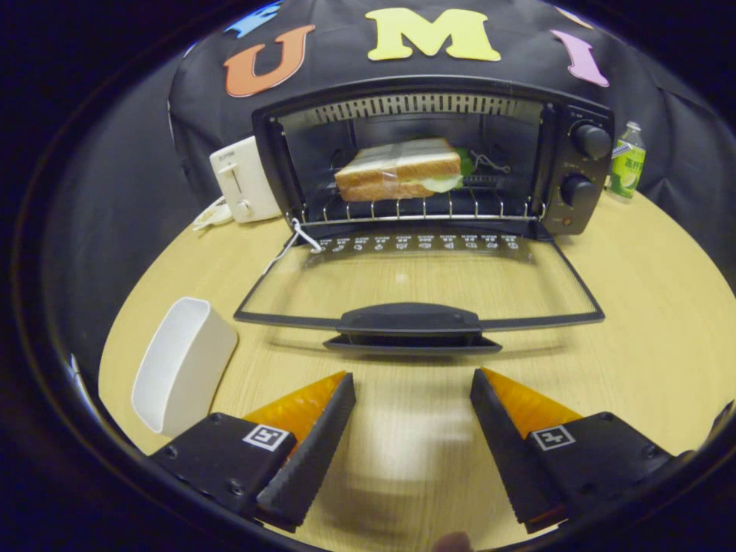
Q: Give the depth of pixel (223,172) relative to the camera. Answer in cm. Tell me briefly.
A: Seen from the camera, pixel (223,172) lies at a depth of 28.6 cm.
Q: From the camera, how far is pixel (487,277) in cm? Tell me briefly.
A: From where the picture was taken, pixel (487,277) is about 19.8 cm away.
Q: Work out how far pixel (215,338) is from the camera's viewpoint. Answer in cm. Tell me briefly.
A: The z-distance from the camera to pixel (215,338) is 16.9 cm.
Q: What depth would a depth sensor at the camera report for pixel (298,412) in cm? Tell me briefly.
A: The depth of pixel (298,412) is 9.8 cm.
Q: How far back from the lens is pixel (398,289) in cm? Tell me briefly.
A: Pixel (398,289) has a depth from the camera of 20.9 cm.
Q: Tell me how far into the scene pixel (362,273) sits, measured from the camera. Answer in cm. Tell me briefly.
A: From where the picture was taken, pixel (362,273) is about 23.3 cm away.
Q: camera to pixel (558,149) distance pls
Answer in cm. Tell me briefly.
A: From the viewpoint of this photo, pixel (558,149) is 13.2 cm away.
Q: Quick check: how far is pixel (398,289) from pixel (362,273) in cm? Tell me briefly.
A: Measured in 3D, the distance from pixel (398,289) to pixel (362,273) is 4.3 cm.
